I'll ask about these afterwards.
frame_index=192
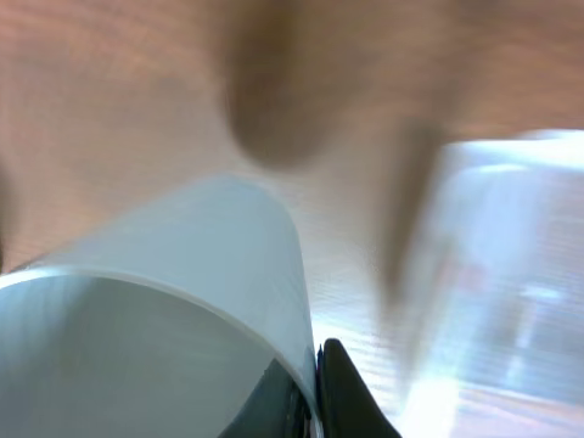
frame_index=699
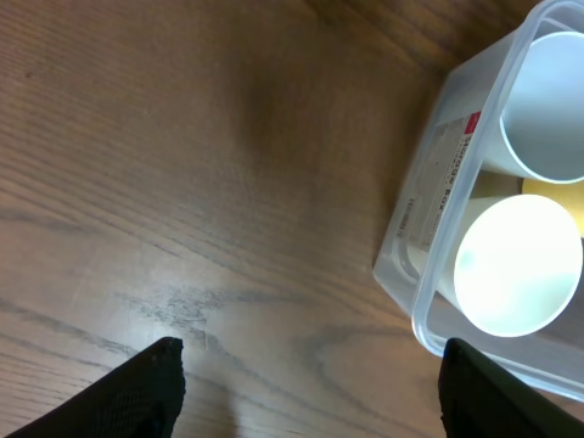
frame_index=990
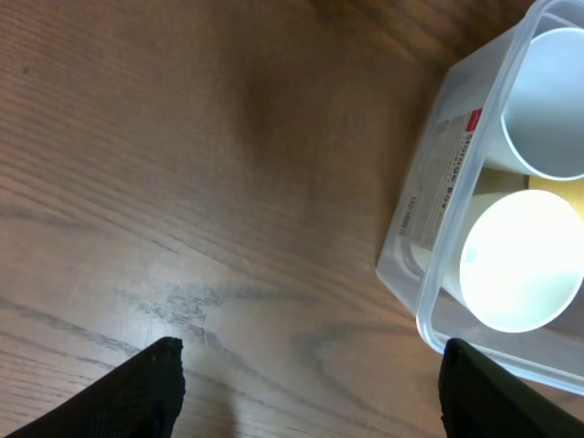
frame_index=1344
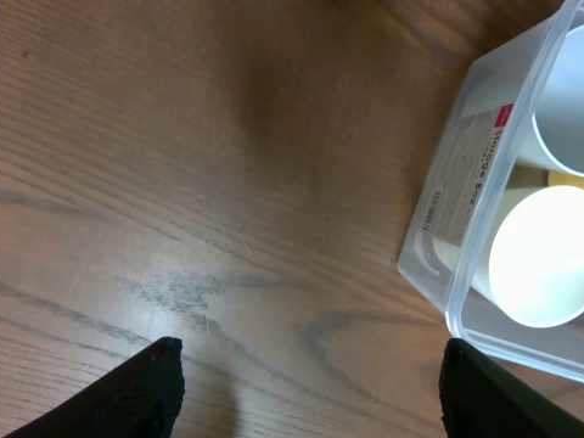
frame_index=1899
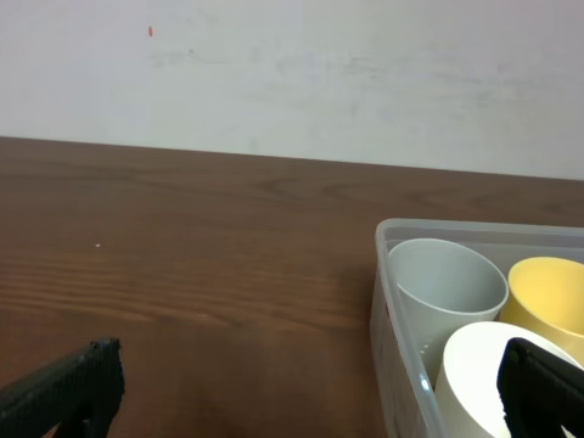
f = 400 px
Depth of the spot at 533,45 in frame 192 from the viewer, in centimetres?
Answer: 22.0
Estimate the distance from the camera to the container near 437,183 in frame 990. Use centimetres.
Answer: 22.9
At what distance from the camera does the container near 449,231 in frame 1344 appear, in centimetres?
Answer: 21.5
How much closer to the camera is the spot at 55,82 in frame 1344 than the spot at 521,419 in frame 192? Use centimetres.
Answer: 4.1
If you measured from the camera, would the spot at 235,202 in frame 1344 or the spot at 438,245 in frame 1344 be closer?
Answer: spot at 438,245 in frame 1344
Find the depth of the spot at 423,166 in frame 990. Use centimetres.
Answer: 26.3
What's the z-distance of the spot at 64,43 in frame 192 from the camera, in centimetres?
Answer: 22.6
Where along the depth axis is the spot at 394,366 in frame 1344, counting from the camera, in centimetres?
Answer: 29.8
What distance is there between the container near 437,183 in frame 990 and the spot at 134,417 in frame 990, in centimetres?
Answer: 20.2
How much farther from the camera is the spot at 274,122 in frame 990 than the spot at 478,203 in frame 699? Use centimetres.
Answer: 6.5
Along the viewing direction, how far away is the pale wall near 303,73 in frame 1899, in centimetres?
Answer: 53.3
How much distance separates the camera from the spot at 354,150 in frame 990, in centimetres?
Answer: 27.4
